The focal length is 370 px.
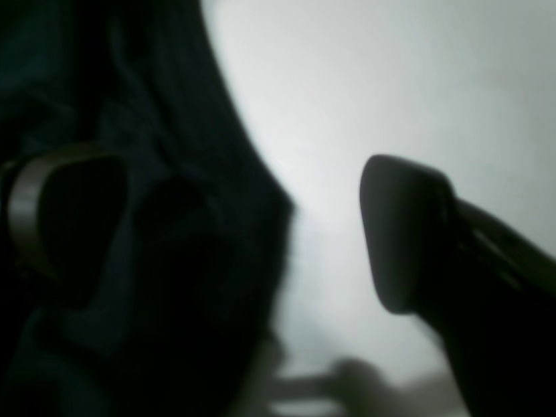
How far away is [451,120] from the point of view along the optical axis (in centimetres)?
11.9

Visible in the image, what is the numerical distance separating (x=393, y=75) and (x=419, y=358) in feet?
0.29

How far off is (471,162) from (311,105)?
5.2 centimetres

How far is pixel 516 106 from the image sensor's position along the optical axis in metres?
0.12

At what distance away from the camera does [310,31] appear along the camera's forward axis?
128mm

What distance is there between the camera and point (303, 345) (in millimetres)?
127

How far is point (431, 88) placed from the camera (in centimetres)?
12.0

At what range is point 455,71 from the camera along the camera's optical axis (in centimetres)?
11.9

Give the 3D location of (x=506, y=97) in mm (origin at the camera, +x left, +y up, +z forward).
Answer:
(-66, 33, 116)

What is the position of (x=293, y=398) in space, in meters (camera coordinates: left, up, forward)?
(-0.005, -0.065, 0.128)

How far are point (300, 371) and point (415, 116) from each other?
0.09m

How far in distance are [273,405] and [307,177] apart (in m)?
0.08

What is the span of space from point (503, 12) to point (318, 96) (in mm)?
58

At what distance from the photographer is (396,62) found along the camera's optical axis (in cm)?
12.2

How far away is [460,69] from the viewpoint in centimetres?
11.9

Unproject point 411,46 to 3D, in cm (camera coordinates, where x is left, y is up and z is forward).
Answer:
(-4.1, 5.1, 12.1)

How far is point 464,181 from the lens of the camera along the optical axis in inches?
4.64

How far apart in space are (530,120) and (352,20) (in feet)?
0.20
